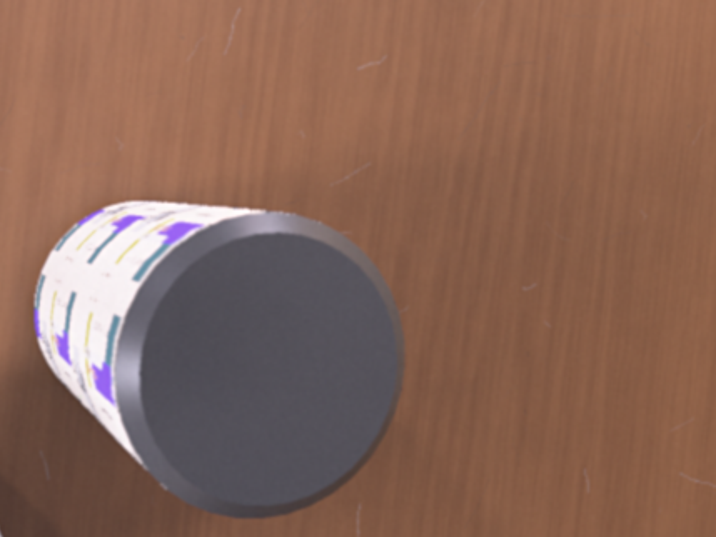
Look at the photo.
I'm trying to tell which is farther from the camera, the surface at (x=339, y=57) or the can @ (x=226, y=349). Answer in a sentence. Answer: Of the surface at (x=339, y=57) and the can @ (x=226, y=349), the one sitting further away is the surface at (x=339, y=57).
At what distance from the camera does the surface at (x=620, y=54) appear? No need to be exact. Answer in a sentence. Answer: The camera's distance to the surface at (x=620, y=54) comes out to 408 millimeters.
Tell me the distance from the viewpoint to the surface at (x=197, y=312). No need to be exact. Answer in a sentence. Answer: As far as I can tell, the surface at (x=197, y=312) is 220 millimeters from the camera.
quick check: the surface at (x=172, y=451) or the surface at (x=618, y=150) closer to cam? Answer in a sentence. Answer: Of the two, the surface at (x=172, y=451) and the surface at (x=618, y=150), the one nearest the camera is the surface at (x=172, y=451).
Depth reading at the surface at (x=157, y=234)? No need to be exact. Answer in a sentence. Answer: The surface at (x=157, y=234) appears at a camera distance of 242 millimeters.
